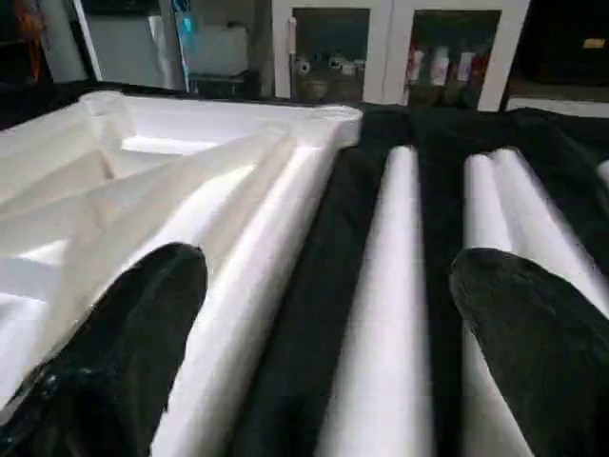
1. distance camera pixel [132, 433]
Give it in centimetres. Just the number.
6.5
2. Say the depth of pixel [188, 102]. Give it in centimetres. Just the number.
48.0
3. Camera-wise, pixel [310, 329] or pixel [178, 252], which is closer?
pixel [178, 252]
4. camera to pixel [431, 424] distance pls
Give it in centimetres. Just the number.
17.9
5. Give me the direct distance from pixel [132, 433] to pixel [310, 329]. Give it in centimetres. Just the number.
18.3
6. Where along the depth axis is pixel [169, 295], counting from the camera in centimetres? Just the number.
8.0
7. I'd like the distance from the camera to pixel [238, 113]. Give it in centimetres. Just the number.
45.9
